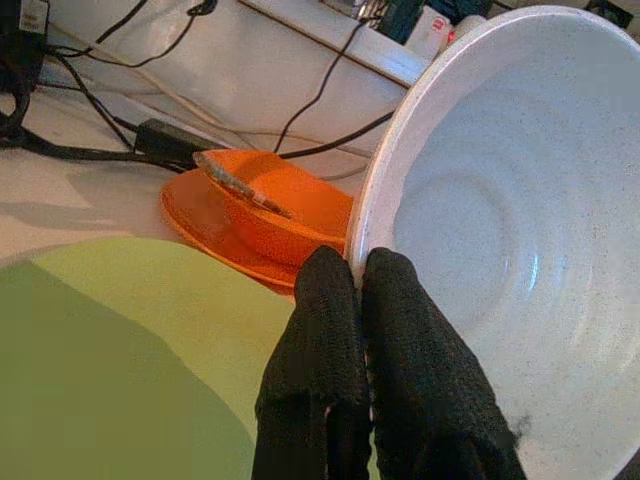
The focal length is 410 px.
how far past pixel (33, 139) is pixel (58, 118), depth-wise Looks like 82 mm.
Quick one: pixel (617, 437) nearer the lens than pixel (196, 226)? Yes
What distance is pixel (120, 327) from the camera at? 211 mm or so.
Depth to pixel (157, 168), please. 432 mm from the camera.
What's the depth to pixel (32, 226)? I'd estimate 267 mm.
